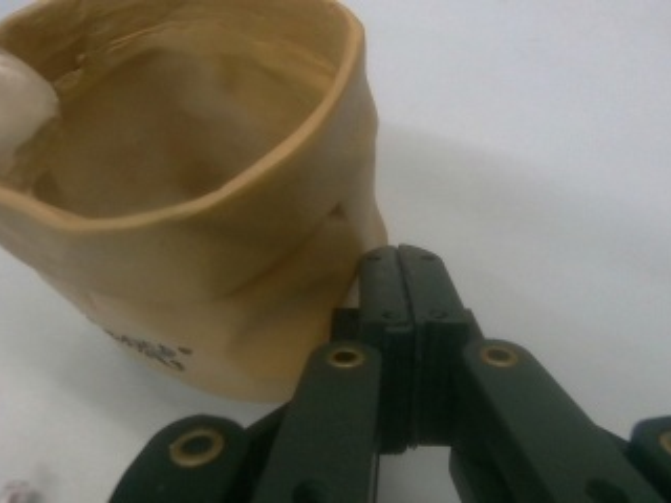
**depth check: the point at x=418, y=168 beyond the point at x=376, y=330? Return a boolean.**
true

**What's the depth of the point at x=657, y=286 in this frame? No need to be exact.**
Its depth is about 5in.

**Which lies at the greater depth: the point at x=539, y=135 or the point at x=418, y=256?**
It's the point at x=539, y=135.

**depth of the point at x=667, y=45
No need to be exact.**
It's roughly 7in from the lens.

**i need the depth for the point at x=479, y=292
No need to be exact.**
Roughly 5in from the viewpoint.

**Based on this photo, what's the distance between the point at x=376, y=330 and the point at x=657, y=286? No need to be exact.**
Roughly 4in.

